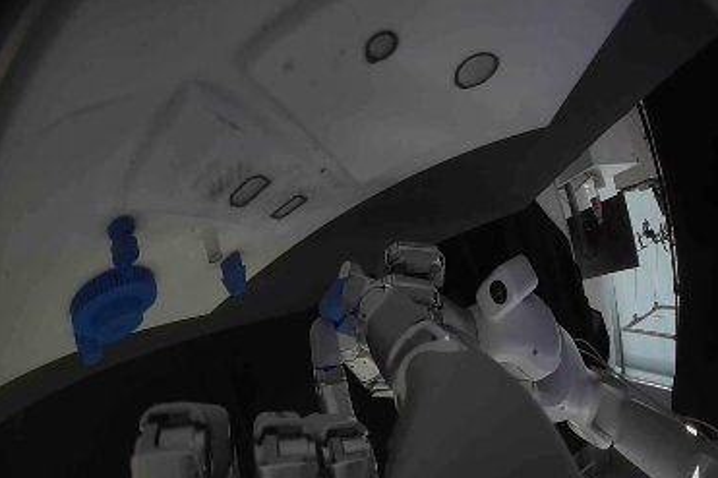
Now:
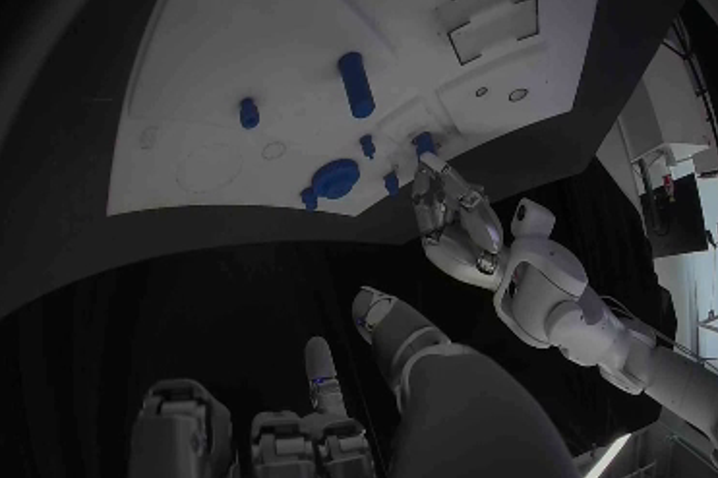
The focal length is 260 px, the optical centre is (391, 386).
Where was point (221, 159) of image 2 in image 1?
out of view
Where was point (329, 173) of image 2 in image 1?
[86, 309]
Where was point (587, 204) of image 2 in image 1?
[513, 235]
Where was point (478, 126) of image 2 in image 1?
[385, 150]
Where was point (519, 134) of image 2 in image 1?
[458, 164]
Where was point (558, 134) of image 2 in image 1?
[514, 164]
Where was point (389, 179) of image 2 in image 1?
[229, 268]
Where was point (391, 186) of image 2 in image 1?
[233, 282]
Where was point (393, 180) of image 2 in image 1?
[236, 271]
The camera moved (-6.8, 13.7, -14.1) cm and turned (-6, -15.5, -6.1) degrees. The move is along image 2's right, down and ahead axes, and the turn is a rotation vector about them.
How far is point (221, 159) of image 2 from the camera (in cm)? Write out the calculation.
In image 1: out of view, so can't triangulate
Estimated depth ≈ 16.6 cm
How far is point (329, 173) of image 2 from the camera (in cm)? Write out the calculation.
In image 1: (86, 309)
Lens distortion: too large to triangulate
Estimated depth ≈ 26.1 cm
